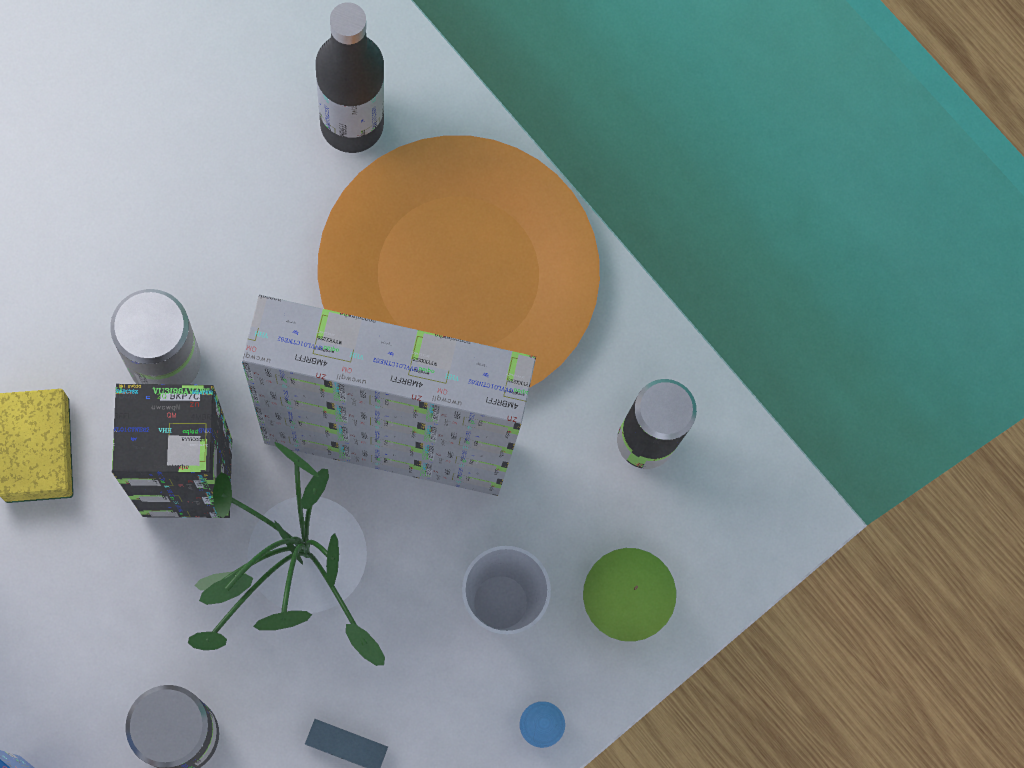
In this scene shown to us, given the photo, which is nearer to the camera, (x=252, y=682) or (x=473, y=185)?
(x=252, y=682)

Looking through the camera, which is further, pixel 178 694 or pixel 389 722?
pixel 389 722

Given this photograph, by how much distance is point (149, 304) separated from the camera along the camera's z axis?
1.628 metres

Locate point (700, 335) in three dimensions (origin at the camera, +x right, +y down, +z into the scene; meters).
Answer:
(0.175, -0.045, 1.782)

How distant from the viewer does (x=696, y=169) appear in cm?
181.8

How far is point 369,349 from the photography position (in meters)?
1.450

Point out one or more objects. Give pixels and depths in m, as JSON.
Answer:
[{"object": "box", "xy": [170, 448], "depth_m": 1.515}, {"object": "sponge", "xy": [35, 446], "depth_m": 1.681}]

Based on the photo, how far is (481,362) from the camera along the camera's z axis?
1454 millimetres

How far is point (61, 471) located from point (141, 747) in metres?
0.273

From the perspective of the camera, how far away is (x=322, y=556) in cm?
161.8

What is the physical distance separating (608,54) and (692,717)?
90.1cm

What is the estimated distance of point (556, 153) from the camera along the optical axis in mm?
2133

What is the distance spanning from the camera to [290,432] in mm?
1656

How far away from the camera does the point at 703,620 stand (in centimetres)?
171.8

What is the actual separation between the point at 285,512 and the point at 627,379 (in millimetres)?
349

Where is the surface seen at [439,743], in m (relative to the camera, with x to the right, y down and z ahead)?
(-0.063, 0.314, 1.676)

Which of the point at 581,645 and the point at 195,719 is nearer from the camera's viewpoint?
the point at 195,719

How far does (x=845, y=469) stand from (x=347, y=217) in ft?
2.021
